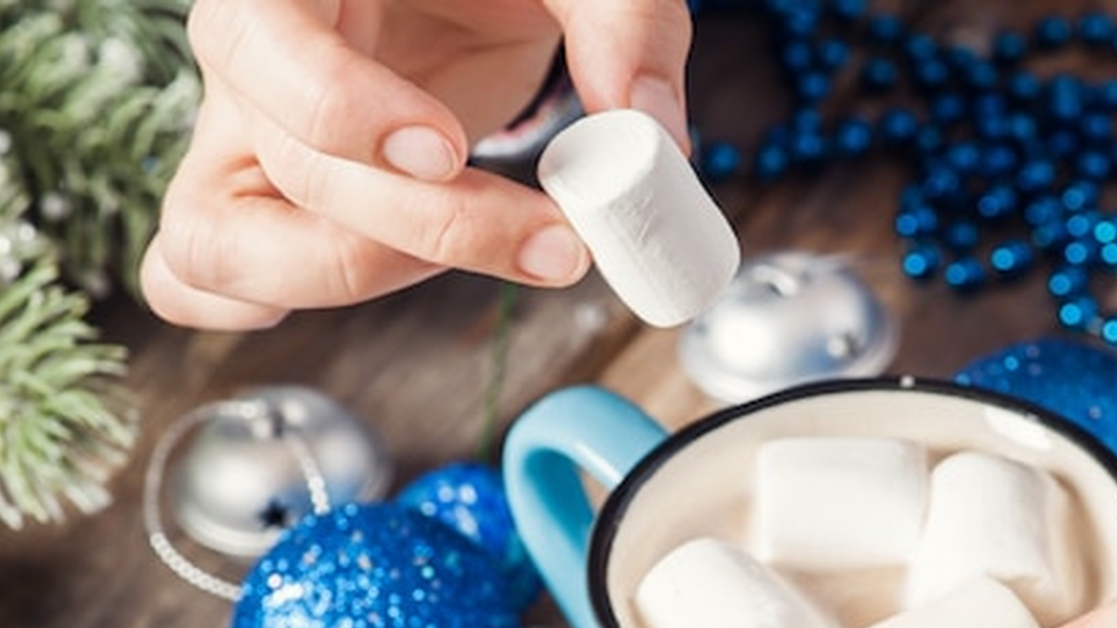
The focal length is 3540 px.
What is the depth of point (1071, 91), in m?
0.656
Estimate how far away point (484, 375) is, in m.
0.622
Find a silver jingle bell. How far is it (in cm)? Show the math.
Pixel: (787, 329)
Endpoints: (681, 350), (886, 309)
Span in pixels = √((886 − 681)² + (350 − 309)²) = 209 px
Actual span ≈ 3.6 cm
Distance = focal length × actual span / span in pixels = 3540 × 3.6 / 209 = 61.0 cm
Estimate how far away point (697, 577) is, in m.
0.483
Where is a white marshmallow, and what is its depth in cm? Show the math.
Pixel: (640, 214)
Endpoints: (577, 121), (705, 307)
Span in pixels = √((705 − 577)² + (307 − 121)²) = 226 px
Actual span ≈ 3.0 cm
Distance = focal length × actual span / span in pixels = 3540 × 3.0 / 226 = 47.0 cm
